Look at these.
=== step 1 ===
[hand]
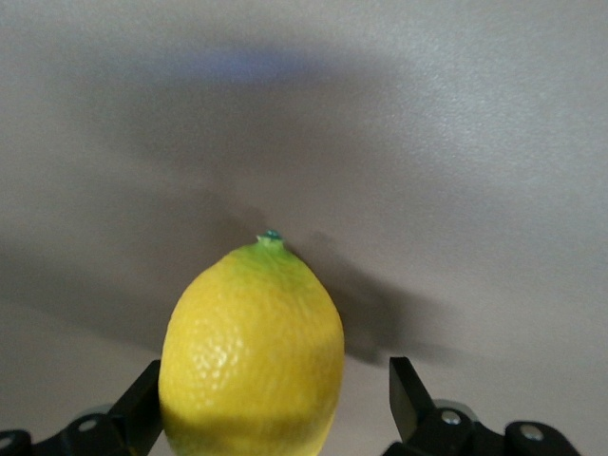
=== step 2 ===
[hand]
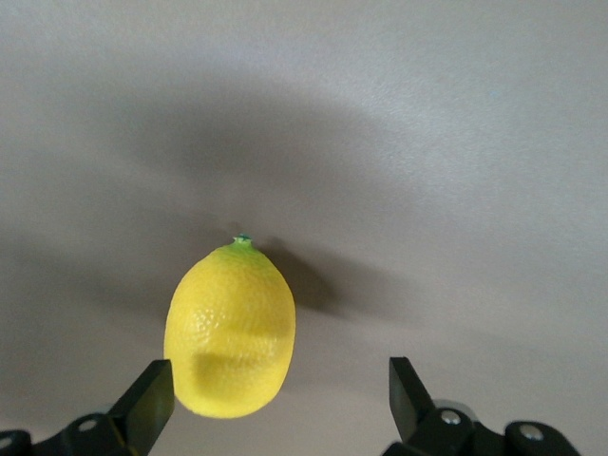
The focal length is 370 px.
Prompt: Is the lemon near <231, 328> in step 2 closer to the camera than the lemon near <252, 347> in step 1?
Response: no

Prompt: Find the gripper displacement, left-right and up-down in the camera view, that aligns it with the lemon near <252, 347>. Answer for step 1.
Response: left by 0.006 m; up by 0.031 m

